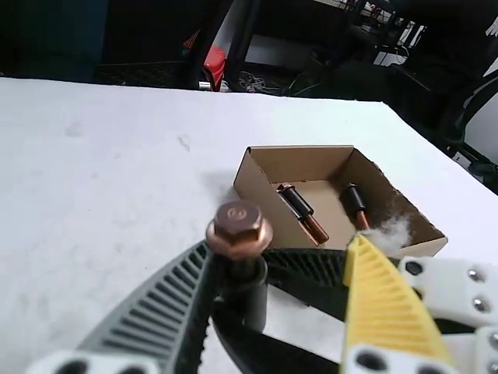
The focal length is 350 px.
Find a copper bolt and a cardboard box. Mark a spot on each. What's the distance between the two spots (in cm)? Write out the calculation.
Copper bolt: at (239, 233), depth ≈ 11.0 cm
Cardboard box: at (320, 171), depth ≈ 41.0 cm
Gap across the image ≈ 9.3 cm
Depth gap = 41.0 − 11.0 = 30.0 cm
Straight-line distance = √(gap across the image² + depth gap²) = √(9.3² + 30.0²) = 31.4 cm
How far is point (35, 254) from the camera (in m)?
0.246
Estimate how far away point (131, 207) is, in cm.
30.4
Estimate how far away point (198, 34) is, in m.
0.676
